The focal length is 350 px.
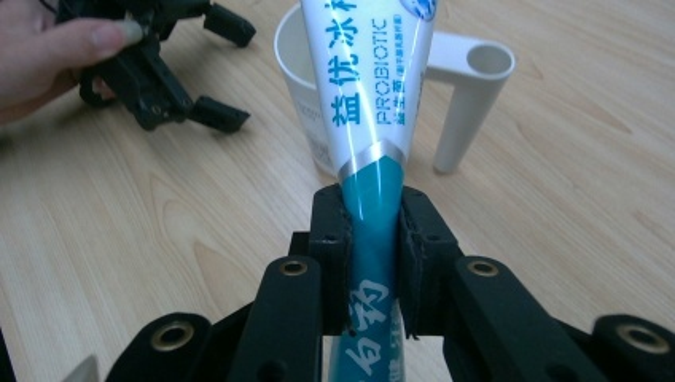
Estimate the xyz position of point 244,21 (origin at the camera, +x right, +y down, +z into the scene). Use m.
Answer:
(-0.081, -0.148, 0.301)

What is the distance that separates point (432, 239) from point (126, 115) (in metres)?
0.30

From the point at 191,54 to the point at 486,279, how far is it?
0.33 meters

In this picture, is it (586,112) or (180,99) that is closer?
(180,99)

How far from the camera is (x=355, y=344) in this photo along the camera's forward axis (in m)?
0.09

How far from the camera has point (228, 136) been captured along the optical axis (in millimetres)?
274

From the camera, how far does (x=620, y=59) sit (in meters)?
0.27

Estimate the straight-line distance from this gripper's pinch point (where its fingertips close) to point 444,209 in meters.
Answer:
0.13

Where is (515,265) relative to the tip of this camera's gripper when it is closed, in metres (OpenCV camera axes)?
(0.100, 0.039, 0.098)

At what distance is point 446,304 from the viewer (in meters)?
0.08

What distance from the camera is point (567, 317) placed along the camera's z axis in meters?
0.20

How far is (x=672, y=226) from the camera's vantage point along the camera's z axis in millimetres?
211

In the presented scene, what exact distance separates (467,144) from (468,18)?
16.6cm

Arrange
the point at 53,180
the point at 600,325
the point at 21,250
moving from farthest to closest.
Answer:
the point at 53,180 > the point at 21,250 > the point at 600,325

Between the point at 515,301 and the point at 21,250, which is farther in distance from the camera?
the point at 21,250

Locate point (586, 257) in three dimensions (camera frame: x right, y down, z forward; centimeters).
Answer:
(15.2, 4.0, 20.8)

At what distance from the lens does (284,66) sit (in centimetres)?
16.8

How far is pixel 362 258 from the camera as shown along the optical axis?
8.8 centimetres

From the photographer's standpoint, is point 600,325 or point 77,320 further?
point 77,320

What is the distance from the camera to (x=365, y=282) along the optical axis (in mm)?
87

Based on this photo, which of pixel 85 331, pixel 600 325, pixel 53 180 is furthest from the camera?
pixel 53 180

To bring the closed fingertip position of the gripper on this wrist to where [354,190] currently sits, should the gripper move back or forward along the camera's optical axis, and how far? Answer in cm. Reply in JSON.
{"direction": "back", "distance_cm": 2.4}

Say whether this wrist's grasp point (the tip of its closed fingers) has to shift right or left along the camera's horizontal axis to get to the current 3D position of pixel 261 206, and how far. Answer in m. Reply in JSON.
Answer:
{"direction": "left", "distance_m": 0.062}

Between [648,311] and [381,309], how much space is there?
19.8 centimetres

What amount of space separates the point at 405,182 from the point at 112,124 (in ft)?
0.81

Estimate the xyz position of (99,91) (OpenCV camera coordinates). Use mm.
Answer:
(-180, -75, 260)
